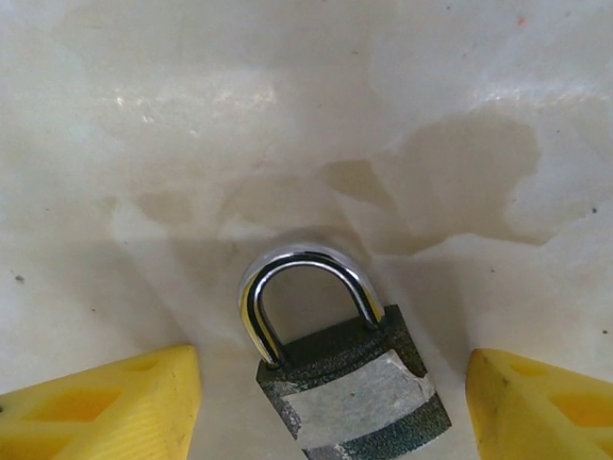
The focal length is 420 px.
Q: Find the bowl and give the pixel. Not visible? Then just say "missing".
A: missing
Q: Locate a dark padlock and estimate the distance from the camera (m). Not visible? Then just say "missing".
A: 354,390, 0.082 m
